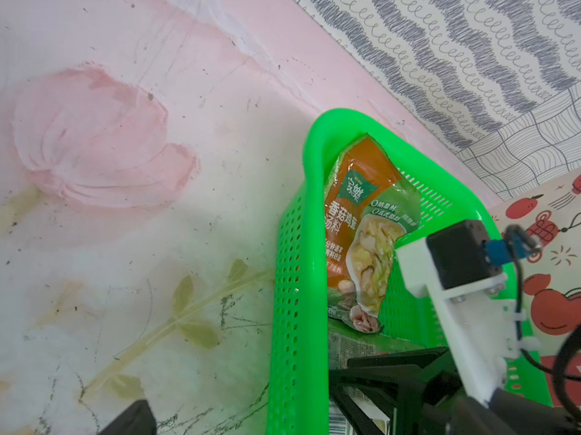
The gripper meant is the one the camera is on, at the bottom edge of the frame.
- How far does the hand have to reach forward to get level with the orange packet near column 366, row 239? Tell me briefly.
- The orange packet near column 366, row 239: 19.9 cm.
- Relative to where the hand is now, is the orange packet near column 366, row 239 left or right? Tell me briefly.
- Right!
